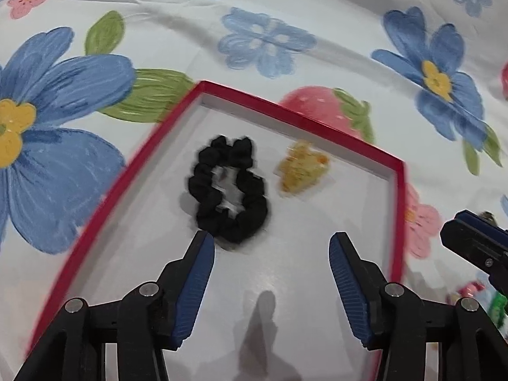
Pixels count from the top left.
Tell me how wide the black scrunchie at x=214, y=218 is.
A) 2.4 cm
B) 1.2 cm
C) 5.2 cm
C)
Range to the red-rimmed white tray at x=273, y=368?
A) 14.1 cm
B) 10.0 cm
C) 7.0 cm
A)
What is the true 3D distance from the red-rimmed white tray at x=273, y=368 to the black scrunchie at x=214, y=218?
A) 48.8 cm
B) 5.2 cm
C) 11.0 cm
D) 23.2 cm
C)
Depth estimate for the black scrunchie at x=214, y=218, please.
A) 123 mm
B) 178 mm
B)
